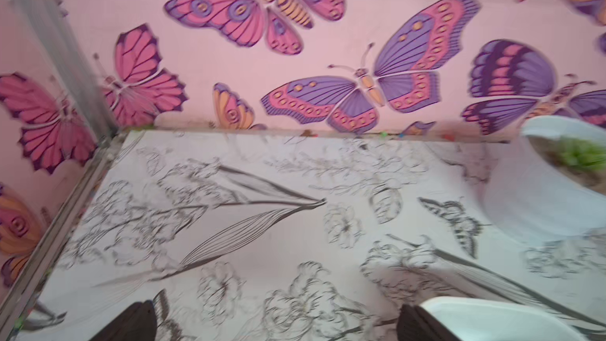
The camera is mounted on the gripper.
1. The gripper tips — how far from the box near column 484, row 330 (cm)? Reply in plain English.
The straight-line distance between the gripper tips and the box near column 484, row 330 is 27.3 cm.
